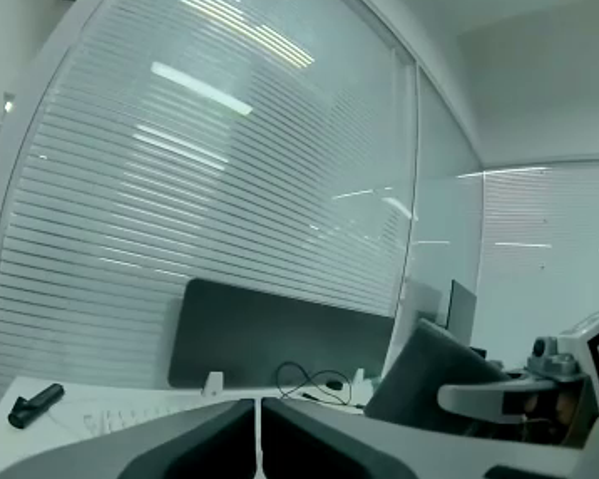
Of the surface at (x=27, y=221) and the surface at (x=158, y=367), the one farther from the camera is the surface at (x=158, y=367).
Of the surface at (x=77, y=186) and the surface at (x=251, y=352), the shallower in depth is the surface at (x=77, y=186).
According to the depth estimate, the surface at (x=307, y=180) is 73.0 centimetres from the camera.
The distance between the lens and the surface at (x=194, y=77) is 52.5 centimetres.
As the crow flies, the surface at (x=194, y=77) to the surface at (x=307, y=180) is 39.2 centimetres.
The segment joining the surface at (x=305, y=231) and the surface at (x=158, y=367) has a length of 51.1 centimetres.
